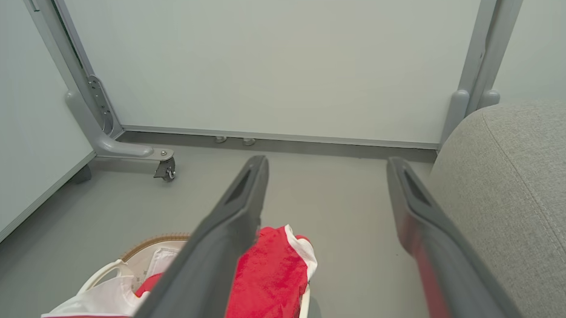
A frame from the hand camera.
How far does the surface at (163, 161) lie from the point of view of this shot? 88.6 cm.
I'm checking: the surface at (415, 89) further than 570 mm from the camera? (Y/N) Y.
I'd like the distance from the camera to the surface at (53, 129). 79.5 cm.
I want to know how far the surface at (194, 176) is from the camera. 92.3 cm.
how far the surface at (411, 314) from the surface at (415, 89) 52.6 cm.
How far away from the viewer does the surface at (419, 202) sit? 8.0 cm.
